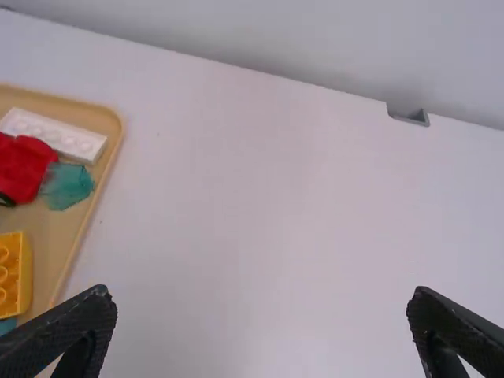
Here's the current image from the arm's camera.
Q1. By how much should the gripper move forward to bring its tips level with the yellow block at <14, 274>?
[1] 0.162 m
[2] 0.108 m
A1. 2

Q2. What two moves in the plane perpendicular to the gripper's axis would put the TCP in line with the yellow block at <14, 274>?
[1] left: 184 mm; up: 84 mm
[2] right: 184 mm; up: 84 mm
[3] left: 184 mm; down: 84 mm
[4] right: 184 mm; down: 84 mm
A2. 3

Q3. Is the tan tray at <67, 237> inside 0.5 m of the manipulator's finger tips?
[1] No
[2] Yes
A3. 2

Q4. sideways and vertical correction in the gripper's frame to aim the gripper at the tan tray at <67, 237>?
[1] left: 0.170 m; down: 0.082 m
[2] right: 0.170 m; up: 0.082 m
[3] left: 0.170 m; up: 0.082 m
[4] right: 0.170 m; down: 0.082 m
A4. 1

